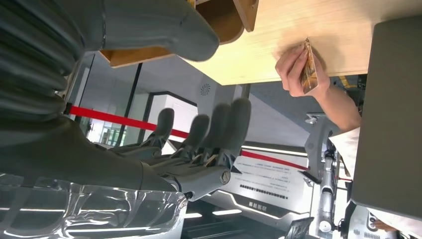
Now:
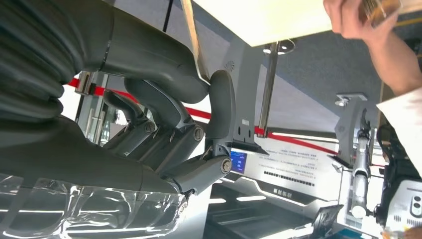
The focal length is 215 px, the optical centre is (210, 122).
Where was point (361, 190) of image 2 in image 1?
[327, 206]
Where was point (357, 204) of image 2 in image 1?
[323, 219]
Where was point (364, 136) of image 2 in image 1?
[330, 156]
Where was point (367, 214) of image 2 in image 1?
[332, 229]
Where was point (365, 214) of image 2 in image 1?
[330, 228]
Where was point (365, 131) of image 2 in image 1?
[330, 151]
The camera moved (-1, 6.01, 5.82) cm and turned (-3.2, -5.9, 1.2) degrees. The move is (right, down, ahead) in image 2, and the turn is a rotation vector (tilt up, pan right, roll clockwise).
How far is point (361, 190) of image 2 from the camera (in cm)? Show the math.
In image 1: (327, 206)
Lens distortion: small
With the camera's turn undone = (327, 206) rotated by (3.2, 5.9, -1.2) degrees = (356, 195)
Shift in x = 356 − 361 = -5 px, too small to triangulate
Depth by eye ≈ 176.2 cm
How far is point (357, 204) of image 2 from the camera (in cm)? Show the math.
In image 1: (323, 219)
Lens distortion: small
With the camera's turn undone = (323, 219) rotated by (3.2, 5.9, -1.2) degrees = (352, 208)
Shift in x = 352 − 357 = -5 px, too small to triangulate
Depth by eye ≈ 176.2 cm
